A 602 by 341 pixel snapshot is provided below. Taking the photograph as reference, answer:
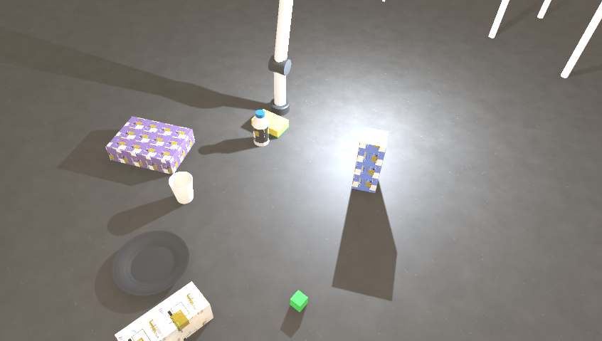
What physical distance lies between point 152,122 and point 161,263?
52.0 cm

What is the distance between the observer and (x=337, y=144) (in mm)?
1452

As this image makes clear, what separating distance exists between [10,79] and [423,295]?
5.551 feet

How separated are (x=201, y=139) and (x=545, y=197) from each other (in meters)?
1.12

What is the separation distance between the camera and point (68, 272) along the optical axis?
1.09m

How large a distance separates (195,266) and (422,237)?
0.63 m

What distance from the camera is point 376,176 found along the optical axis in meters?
1.25

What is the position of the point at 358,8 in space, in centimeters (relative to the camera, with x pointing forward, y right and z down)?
(215.8, 29.6, -82.8)

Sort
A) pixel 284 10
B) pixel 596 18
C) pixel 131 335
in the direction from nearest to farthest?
pixel 131 335
pixel 284 10
pixel 596 18

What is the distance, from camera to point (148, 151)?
1.32 m

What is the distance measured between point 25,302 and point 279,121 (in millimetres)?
890

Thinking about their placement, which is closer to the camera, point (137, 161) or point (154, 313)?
point (154, 313)

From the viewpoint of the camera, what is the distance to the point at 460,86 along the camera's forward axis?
67.45 inches

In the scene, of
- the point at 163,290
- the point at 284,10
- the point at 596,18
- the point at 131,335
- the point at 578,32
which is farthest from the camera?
the point at 578,32

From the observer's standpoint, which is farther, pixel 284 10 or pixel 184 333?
pixel 284 10

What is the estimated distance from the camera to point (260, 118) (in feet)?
4.47

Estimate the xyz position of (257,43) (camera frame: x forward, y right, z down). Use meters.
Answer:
(1.889, -0.192, -0.566)

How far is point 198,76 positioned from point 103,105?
1.221ft

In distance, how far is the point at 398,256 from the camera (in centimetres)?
115.4

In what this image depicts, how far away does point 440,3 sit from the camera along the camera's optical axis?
7.290ft

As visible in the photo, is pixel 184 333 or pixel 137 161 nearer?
pixel 184 333

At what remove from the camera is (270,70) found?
4.700ft

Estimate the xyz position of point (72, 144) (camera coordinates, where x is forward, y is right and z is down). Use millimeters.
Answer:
(1410, -762, -86)
